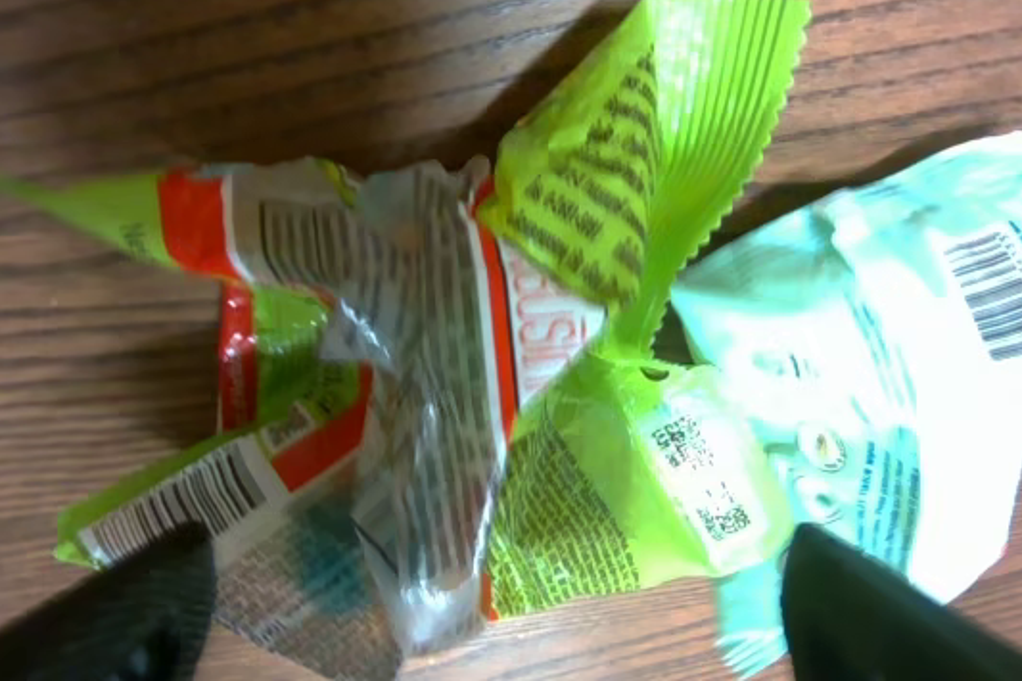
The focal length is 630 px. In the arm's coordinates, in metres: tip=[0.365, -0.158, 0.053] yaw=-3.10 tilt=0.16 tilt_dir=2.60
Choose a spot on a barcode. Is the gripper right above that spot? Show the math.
Barcode: at (996, 286)
Going straight down, the gripper lands at: (481, 558)
Offset right in the picture ≈ 0.099 m
Offset up in the picture ≈ 0.028 m
Picture right, in the arm's axes = (cos(yaw), sin(yaw)) = (cos(-3.10), sin(-3.10)) = (-0.999, -0.042)
Picture up, in the arm's axes = (-sin(yaw), cos(yaw)) = (0.042, -0.999)
Move = offset right × picture right + offset up × picture up = 0.099 × (-0.999, -0.042) + 0.028 × (0.042, -0.999) = (-0.098, -0.032) m
New position = tip + move = (0.365, -0.158) + (-0.098, -0.032) = (0.267, -0.190) m
Distance to move = √((-0.098)² + (-0.032)²) = 0.103 m
Lined up (within 0.02 m)? 0.103 ≥ 0.02, so no
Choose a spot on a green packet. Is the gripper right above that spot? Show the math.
Green packet: at (629, 156)
Going straight down, the gripper lands at: (481, 558)
Offset right in the picture ≈ 0.023 m
Offset up in the picture ≈ 0.055 m
Picture right, in the arm's axes = (cos(yaw), sin(yaw)) = (cos(-3.10), sin(-3.10)) = (-0.999, -0.042)
Picture up, in the arm's axes = (-sin(yaw), cos(yaw)) = (0.042, -0.999)
Move = offset right × picture right + offset up × picture up = 0.023 × (-0.999, -0.042) + 0.055 × (0.042, -0.999) = (-0.021, -0.056) m
New position = tip + move = (0.365, -0.158) + (-0.021, -0.056) = (0.344, -0.214) m
Distance to move = √((-0.021)² + (-0.056)²) = 0.060 m
Lined up (within 0.02 m)? 0.060 ≥ 0.02, so no
